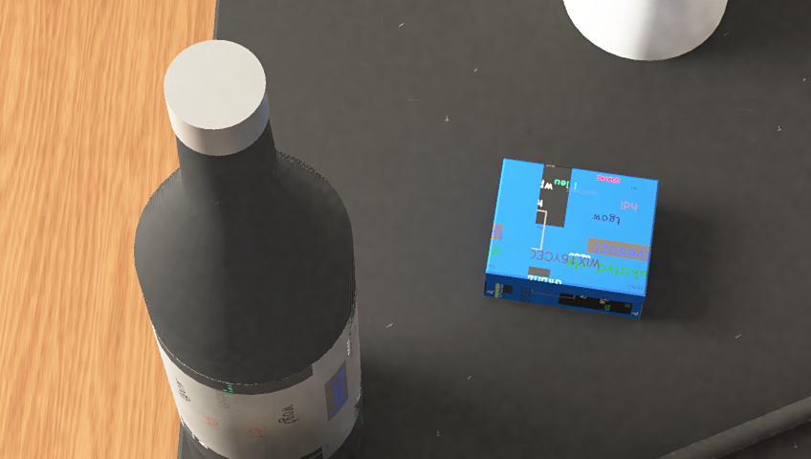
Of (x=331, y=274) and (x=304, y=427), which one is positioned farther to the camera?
(x=304, y=427)

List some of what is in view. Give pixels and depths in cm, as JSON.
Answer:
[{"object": "box", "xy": [572, 238], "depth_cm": 86.9}]

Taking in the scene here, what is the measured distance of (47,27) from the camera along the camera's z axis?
2040 mm

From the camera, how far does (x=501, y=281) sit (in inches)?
34.19

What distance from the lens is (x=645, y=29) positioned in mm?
911

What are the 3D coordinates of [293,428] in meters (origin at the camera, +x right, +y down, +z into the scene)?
(-0.043, 0.076, 0.760)

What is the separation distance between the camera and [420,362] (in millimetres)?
873

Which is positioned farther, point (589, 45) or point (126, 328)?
point (126, 328)

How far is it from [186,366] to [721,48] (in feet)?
1.14

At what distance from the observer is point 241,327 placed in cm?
67.1

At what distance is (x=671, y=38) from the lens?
36.23 inches

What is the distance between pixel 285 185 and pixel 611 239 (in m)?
0.26

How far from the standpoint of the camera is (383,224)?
90.1cm

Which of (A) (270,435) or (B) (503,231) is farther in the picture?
(B) (503,231)

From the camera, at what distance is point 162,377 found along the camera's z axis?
1.88 m

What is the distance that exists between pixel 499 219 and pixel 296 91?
12.3cm

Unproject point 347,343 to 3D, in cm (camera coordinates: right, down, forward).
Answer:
(-2.1, 4.2, 73.6)

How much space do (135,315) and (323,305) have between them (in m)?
1.25
